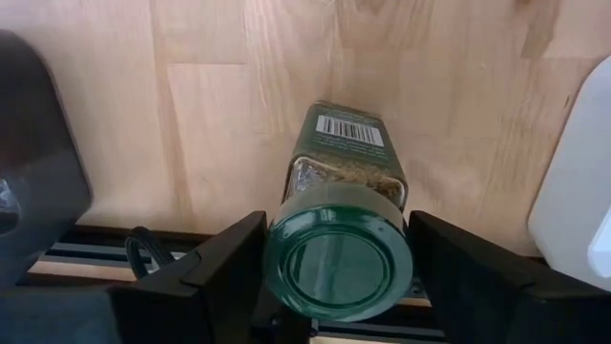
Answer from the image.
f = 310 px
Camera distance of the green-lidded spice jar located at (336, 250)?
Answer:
8.5 cm
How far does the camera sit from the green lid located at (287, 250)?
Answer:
8.6 cm
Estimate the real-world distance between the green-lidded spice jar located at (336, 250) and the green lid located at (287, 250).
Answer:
1.3 cm
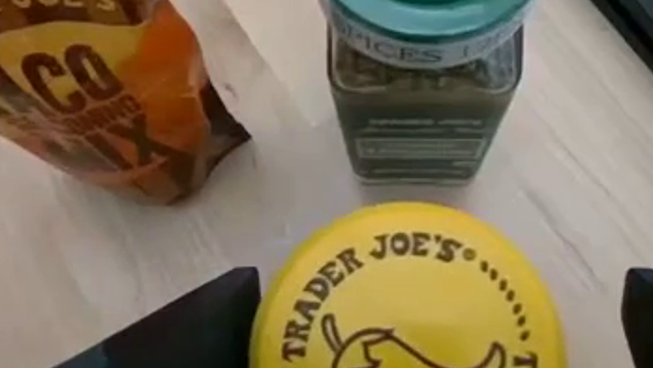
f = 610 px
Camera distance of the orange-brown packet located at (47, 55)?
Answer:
13.2 cm
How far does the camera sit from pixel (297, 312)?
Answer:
8.7 cm
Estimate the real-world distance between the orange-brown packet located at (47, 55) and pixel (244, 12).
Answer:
10.6 cm
